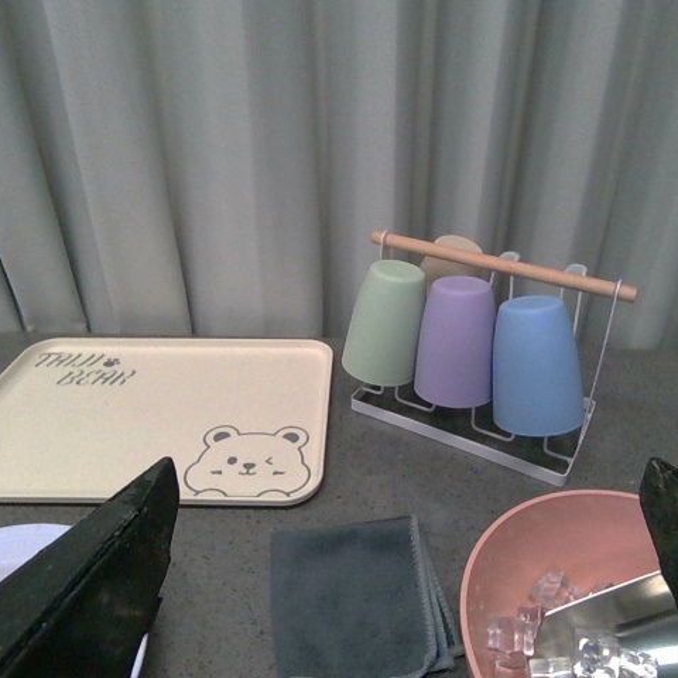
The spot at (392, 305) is 13.9 cm above the table.
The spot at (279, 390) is 0.0 cm above the table.
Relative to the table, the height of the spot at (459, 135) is 25.1 cm.
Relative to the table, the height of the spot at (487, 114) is 27.7 cm.
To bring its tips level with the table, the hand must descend 30.1 cm.
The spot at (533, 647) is 4.0 cm above the table.
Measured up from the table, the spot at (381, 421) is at 0.0 cm.
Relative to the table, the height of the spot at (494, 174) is 21.1 cm.
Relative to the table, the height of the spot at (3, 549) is 3.0 cm.
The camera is 37.1 cm above the table.
